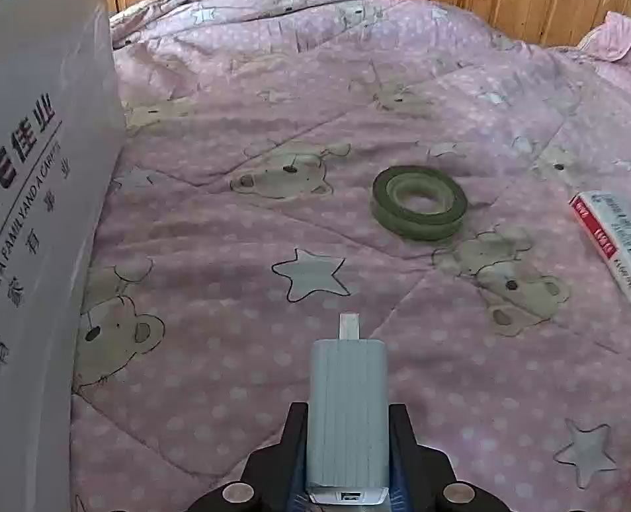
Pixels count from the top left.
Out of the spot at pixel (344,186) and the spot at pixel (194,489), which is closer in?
the spot at pixel (194,489)
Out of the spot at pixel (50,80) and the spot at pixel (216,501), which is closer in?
the spot at pixel (216,501)
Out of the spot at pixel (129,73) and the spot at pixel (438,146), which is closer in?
the spot at pixel (438,146)
